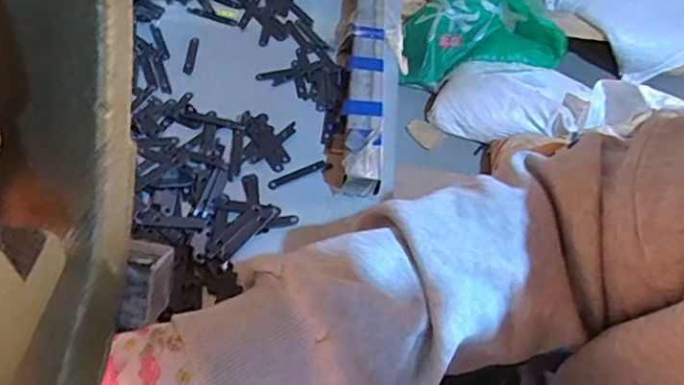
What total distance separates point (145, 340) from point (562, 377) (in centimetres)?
23.2

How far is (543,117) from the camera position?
154.8 cm

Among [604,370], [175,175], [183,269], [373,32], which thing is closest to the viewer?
[604,370]

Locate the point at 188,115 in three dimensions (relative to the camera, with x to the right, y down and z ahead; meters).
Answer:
(-0.128, -0.064, 0.447)

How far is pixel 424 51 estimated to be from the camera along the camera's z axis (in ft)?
5.578

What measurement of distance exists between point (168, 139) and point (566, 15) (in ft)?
5.675

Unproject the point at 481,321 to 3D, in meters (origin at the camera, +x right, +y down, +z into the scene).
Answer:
(0.070, 0.065, 0.290)

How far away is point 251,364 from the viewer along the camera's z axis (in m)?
0.244

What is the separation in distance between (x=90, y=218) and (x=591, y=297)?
0.887ft

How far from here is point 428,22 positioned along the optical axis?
67.55 inches

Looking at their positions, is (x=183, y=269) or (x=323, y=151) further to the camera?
(x=323, y=151)

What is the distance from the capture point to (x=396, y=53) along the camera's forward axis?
0.538 metres

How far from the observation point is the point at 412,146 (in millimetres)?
1628

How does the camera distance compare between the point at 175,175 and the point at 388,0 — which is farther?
the point at 388,0

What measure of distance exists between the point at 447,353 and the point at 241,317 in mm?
105

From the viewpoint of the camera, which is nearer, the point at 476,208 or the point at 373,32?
the point at 476,208

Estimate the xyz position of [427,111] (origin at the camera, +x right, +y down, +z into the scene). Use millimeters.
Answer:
(257, -249, 1711)

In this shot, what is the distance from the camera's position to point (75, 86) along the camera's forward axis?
123mm

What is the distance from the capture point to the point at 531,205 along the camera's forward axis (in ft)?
1.013

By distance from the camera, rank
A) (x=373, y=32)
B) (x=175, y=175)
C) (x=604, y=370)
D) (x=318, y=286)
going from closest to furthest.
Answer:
1. (x=318, y=286)
2. (x=604, y=370)
3. (x=175, y=175)
4. (x=373, y=32)

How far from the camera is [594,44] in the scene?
1819 millimetres

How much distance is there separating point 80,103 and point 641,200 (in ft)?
0.844
